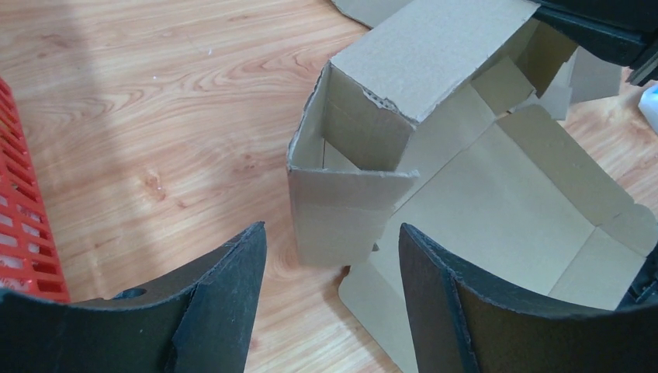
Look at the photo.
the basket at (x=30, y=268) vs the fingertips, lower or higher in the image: Lower
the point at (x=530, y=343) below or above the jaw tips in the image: Below
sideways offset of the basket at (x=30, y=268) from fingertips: 203mm left
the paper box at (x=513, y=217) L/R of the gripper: Right
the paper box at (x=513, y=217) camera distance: 395mm
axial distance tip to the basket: 18mm
